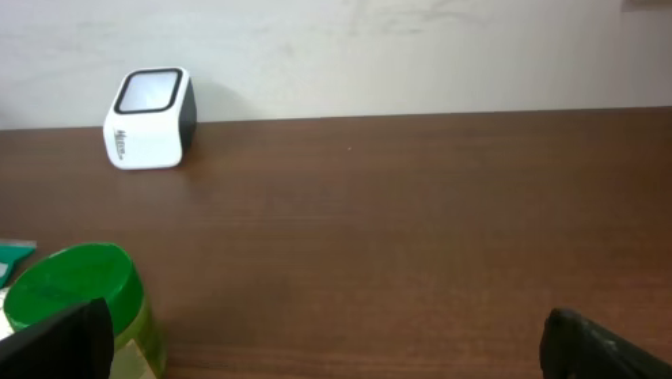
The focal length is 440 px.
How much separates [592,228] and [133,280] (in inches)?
14.54

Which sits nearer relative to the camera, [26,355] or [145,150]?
[26,355]

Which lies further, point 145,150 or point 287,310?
point 145,150

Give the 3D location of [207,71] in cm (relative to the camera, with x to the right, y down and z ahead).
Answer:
(-18.1, -16.6, 60.4)

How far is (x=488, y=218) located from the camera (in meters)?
0.413

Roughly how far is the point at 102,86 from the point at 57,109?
3.54 inches

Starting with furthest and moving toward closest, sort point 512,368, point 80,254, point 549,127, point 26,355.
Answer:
point 549,127 → point 512,368 → point 80,254 → point 26,355

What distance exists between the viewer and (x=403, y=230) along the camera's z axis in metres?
0.403

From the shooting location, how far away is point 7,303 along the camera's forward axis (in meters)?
0.222

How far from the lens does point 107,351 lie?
96mm

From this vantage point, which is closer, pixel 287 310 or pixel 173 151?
pixel 287 310

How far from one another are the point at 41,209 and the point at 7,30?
30.5 cm

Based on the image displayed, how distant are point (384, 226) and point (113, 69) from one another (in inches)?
18.12

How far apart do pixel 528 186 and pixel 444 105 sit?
0.680ft

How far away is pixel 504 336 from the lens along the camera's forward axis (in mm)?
302

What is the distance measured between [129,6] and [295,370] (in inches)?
20.20

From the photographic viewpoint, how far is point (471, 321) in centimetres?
31.4

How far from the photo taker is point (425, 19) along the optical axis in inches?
21.99

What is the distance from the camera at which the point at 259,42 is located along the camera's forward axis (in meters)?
0.580

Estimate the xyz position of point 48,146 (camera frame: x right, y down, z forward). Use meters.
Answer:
(-0.407, -0.061, 0.599)

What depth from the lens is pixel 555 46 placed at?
57.3cm

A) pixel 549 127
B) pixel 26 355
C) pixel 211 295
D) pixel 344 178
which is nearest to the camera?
pixel 26 355

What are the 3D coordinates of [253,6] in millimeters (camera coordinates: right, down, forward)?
(-108, -238, 555)
